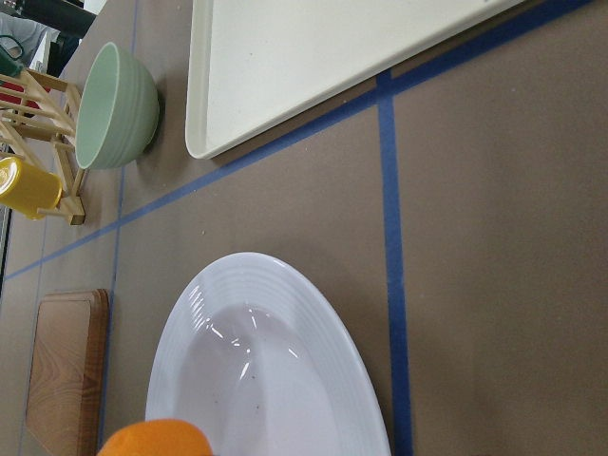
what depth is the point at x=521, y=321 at Approximately 16.8 cm
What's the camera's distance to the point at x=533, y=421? Approximately 16.0 cm
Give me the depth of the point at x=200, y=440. Approximately 23.6 cm
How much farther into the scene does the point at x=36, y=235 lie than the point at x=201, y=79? Approximately 49.7 cm
